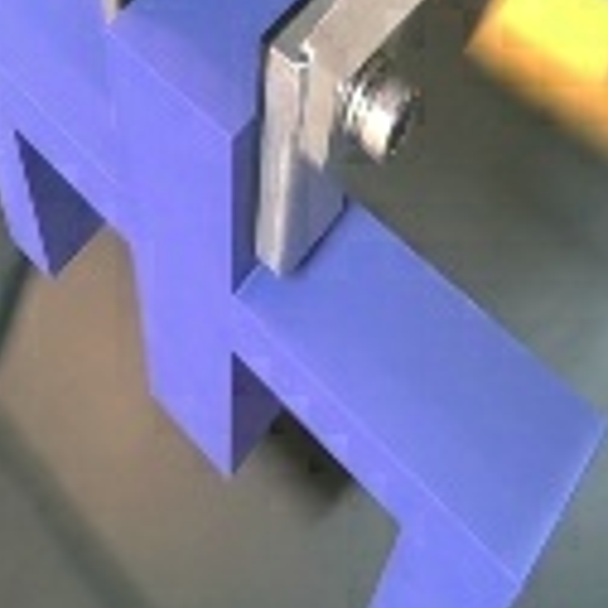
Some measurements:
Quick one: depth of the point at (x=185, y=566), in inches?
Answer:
Approx. 19.4 inches.
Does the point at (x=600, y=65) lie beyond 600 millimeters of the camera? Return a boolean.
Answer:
False
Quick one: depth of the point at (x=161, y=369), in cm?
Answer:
Approx. 18.4 centimeters.
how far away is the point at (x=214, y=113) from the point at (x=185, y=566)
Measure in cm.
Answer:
Approx. 40.7 centimeters.
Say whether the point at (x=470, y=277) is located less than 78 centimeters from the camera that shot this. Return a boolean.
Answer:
True
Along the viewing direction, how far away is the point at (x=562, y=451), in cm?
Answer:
Approx. 14.0 centimeters.
